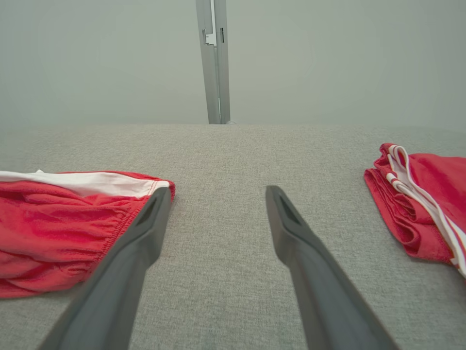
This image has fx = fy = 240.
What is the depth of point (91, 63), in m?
0.737
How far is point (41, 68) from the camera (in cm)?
77.6
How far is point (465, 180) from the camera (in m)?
0.219
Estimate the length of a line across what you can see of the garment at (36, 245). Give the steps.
Actual size ≈ 11.0 cm
Endpoints: (36, 172), (36, 293)
Apparent size = 293 - 172 = 121 px
